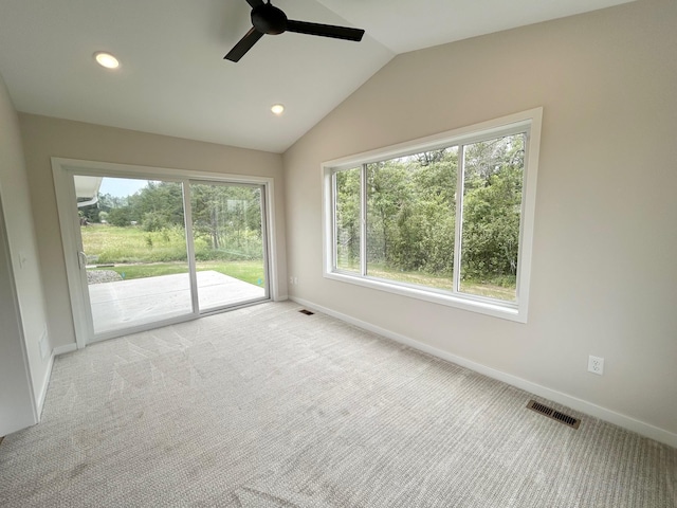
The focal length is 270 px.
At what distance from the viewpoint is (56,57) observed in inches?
80.4

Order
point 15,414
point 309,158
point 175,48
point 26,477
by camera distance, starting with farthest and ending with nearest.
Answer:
point 309,158 > point 175,48 > point 15,414 > point 26,477

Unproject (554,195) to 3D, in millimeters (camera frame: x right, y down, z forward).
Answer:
(1494, -406, 1870)

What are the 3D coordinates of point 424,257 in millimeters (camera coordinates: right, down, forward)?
(906, 39, 2844)

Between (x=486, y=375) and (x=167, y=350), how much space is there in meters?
3.08

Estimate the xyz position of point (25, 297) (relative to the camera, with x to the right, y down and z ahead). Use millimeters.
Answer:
(-2318, 326, 2008)

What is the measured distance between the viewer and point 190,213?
140 inches

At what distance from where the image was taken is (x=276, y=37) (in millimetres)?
2230

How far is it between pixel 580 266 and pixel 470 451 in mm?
1387

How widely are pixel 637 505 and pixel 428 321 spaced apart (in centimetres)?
159

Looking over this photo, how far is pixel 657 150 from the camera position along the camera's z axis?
1524mm

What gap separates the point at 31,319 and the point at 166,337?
3.98ft

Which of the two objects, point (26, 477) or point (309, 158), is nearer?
point (26, 477)

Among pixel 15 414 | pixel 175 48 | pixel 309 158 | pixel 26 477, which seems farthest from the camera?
pixel 309 158

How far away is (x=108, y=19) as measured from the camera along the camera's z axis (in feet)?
6.09

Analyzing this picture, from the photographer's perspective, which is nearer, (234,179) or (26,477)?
(26,477)

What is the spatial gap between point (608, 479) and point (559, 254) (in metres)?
1.27

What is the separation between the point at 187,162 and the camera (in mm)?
3451

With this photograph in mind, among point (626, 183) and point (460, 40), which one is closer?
point (626, 183)

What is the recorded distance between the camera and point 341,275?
363 centimetres

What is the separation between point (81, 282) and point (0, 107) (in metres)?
1.71

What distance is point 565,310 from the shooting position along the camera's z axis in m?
1.90

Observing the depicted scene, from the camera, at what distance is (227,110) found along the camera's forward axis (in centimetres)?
301
